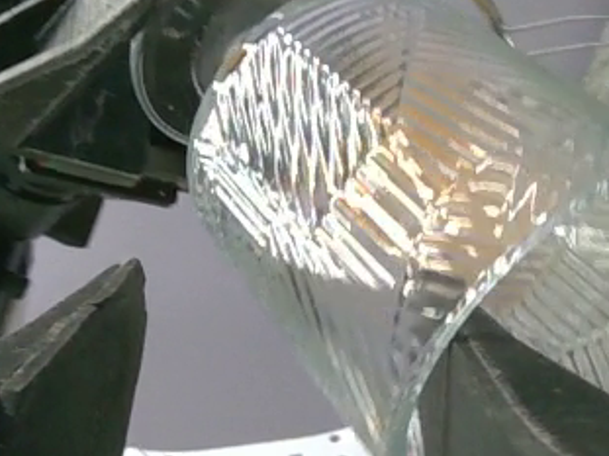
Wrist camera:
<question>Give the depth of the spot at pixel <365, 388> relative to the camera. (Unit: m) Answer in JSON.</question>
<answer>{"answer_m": 0.136}</answer>
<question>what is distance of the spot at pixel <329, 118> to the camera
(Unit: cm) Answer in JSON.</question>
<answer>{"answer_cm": 14.4}</answer>
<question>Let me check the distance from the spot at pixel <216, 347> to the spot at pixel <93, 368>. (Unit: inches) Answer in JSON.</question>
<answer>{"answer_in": 27.3}</answer>
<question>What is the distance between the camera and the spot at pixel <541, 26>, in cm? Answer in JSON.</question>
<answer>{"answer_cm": 73.3}</answer>
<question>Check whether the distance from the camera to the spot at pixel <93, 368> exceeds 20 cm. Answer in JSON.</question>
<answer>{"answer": false}</answer>
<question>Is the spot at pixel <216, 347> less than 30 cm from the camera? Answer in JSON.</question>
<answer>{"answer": false}</answer>
